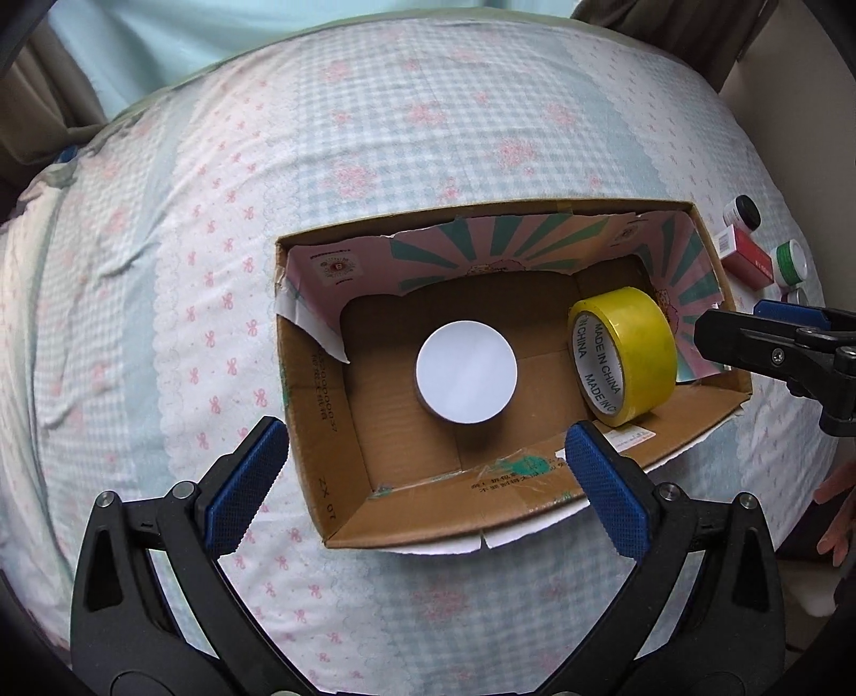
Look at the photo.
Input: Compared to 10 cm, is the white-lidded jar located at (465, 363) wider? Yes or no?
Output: no
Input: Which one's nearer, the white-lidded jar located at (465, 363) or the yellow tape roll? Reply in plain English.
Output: Looks like the yellow tape roll.
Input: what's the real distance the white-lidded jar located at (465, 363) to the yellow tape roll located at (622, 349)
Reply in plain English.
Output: 10.1 cm
